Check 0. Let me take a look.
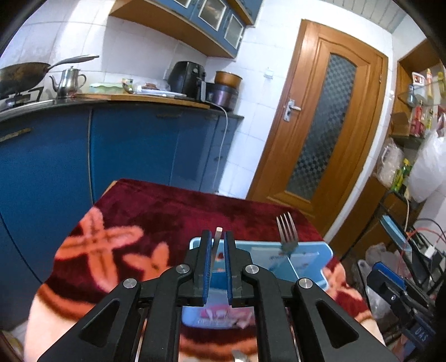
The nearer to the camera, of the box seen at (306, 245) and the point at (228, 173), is the box seen at (306, 245).
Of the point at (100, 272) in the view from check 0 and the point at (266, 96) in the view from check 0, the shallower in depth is the point at (100, 272) in the view from check 0.
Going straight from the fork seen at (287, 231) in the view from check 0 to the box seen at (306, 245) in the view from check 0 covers 5 centimeters.
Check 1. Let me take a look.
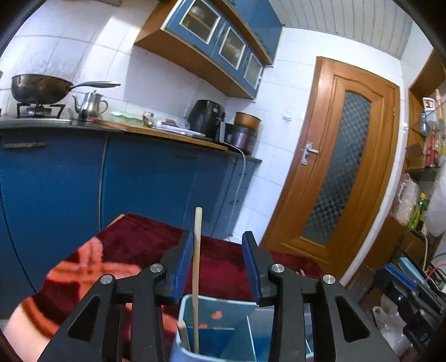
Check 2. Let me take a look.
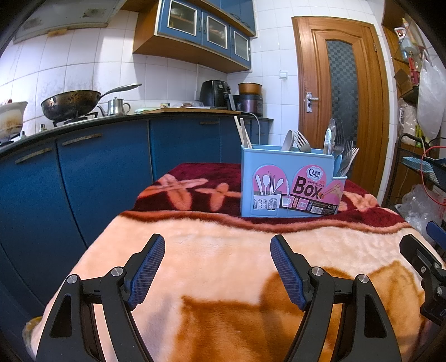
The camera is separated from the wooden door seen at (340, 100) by 101 centimeters.
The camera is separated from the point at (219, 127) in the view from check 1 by 107 centimeters.
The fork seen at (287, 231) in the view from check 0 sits 19 centimeters from the camera.
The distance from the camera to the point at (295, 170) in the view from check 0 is 130 centimeters.
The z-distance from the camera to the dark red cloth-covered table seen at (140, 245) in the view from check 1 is 30 centimeters.
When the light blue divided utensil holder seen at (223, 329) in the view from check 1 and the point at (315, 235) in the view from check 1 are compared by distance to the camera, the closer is the light blue divided utensil holder seen at (223, 329) in the view from check 1.
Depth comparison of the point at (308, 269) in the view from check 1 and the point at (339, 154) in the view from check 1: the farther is the point at (339, 154) in the view from check 1.
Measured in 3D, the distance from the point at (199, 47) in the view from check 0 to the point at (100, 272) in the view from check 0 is 158 centimeters.
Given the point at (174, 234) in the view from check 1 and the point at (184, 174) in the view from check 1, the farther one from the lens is the point at (184, 174) in the view from check 1.
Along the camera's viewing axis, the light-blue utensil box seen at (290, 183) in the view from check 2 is 24 centimeters out.
